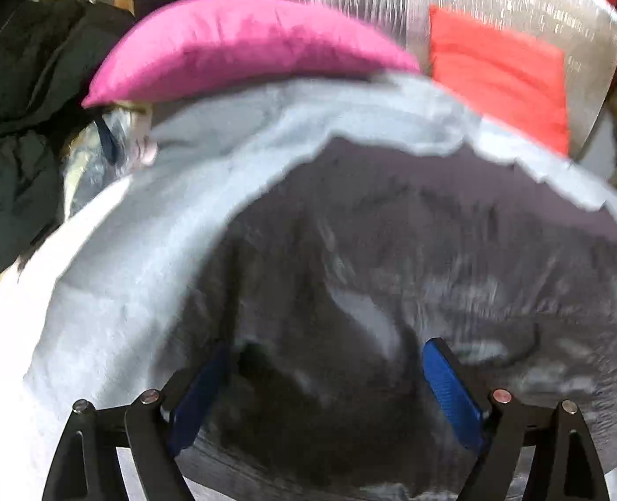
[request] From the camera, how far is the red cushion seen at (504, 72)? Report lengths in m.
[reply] 0.388 m
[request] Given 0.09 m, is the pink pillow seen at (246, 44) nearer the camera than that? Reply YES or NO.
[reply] NO
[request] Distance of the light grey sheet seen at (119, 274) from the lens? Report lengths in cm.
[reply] 20.0 cm
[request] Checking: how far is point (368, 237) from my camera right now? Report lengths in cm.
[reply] 16.4 cm
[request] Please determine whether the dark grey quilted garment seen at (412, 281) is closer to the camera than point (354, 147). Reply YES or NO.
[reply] YES
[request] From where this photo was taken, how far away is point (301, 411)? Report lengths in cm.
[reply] 10.1 cm
